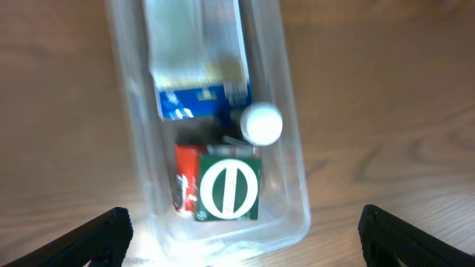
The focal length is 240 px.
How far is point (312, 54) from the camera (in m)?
0.314
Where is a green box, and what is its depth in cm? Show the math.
Pixel: (230, 174)
Edge pixels: (225, 219), (230, 157)
Apparent size = √((230 − 225)² + (219 − 157)²) = 62 px
True size ≈ 5.9 cm
Depth = focal length × true size / apparent size = 240 × 5.9 / 62 = 22.8 cm
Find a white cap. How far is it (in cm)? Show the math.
Pixel: (261, 118)
Edge pixels: (261, 102), (261, 145)
Apparent size = 145 − 102 = 43 px
True size ≈ 3.3 cm
Depth = focal length × true size / apparent size = 240 × 3.3 / 43 = 18.4 cm
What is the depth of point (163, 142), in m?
0.276
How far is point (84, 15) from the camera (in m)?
0.260
